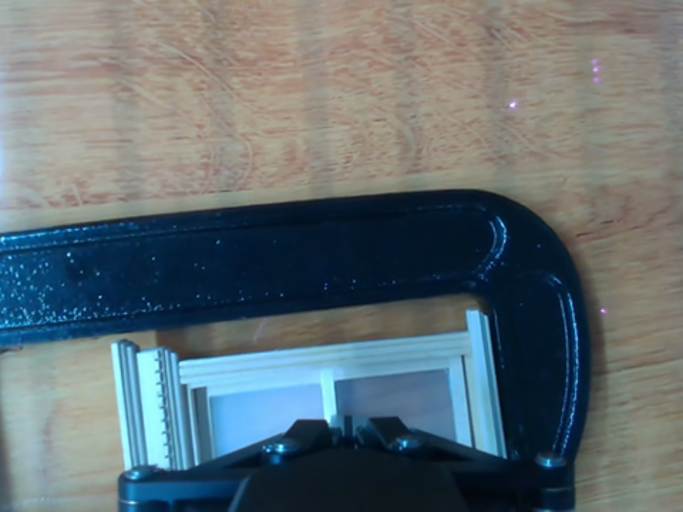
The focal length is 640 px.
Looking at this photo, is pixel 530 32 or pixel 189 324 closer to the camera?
pixel 189 324

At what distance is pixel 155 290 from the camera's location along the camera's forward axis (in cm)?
26.3

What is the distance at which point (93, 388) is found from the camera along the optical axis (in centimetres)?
27.2

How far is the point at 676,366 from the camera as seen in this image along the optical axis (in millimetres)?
286

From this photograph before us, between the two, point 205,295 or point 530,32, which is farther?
point 530,32

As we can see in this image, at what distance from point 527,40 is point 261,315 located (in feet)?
0.551

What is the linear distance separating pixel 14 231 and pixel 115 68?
3.13 inches

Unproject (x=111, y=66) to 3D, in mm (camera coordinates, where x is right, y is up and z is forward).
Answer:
(-97, 80, 274)

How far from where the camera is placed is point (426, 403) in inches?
10.92

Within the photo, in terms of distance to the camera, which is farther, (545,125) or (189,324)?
(545,125)

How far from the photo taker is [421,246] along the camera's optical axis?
0.880 feet

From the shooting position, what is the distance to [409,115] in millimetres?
281

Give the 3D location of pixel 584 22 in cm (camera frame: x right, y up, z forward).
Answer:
(10.9, 10.5, 28.6)

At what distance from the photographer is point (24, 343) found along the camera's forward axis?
0.259 meters

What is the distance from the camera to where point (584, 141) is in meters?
0.285

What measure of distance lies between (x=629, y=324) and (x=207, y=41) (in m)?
0.223

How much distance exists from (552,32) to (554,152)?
5.4cm
